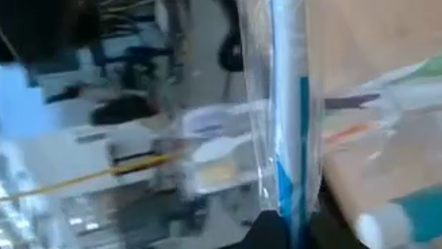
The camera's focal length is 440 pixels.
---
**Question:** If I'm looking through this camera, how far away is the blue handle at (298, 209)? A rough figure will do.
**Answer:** 10 centimetres

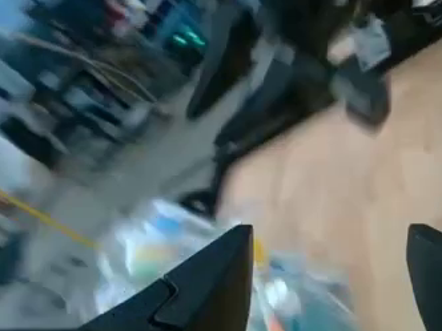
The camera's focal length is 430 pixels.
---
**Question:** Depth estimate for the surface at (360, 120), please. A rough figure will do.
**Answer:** 27 centimetres

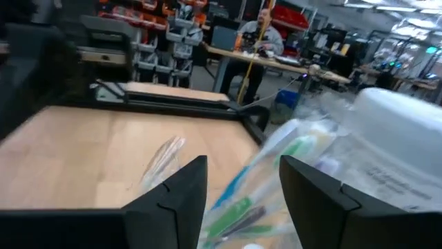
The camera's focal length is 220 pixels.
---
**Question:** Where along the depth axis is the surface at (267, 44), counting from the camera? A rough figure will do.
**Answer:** 238 centimetres

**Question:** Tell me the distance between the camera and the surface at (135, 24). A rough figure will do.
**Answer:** 188 centimetres

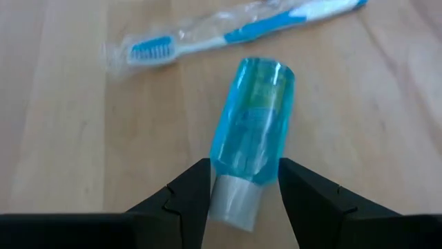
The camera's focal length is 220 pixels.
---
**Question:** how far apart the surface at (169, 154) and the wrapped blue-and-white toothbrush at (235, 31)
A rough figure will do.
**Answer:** 9 centimetres

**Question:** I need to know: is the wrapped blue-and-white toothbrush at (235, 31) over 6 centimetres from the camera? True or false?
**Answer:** True

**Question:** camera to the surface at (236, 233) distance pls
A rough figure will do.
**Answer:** 11 centimetres

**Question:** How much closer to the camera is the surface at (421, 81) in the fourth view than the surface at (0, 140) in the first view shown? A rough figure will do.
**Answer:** 405 centimetres

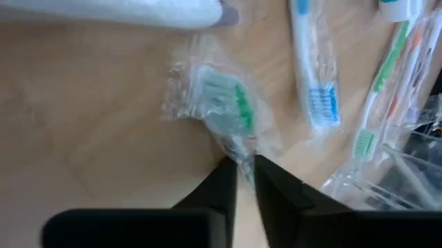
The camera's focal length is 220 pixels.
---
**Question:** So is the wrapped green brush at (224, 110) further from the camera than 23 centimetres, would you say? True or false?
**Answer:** False

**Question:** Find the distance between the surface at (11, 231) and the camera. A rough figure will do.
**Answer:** 6 centimetres

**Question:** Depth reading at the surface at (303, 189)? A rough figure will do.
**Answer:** 7 centimetres

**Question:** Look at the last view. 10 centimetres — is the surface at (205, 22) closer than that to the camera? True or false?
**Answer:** True

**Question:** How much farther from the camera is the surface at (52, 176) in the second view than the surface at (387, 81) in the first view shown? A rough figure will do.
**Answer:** 484 centimetres

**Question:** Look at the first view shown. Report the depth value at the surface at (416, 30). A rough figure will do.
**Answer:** 30 centimetres

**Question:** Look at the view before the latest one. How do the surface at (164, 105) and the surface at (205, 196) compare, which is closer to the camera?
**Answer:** The surface at (205, 196)

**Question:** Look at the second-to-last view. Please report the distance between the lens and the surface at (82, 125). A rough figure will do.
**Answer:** 13 centimetres

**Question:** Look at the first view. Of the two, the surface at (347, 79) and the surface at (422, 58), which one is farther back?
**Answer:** The surface at (347, 79)

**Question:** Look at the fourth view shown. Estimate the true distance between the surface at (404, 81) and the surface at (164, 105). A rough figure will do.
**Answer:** 15 centimetres

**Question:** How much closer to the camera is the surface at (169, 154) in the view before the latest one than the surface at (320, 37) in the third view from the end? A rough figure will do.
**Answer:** 404 centimetres

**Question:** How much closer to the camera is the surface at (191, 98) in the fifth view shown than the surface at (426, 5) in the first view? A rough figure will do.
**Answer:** 20 centimetres

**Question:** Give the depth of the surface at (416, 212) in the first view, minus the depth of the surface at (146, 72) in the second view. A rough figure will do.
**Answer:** -465 centimetres

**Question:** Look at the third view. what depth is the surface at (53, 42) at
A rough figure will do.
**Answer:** 15 centimetres

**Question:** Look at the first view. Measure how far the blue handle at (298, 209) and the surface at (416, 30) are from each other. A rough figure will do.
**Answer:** 24 centimetres

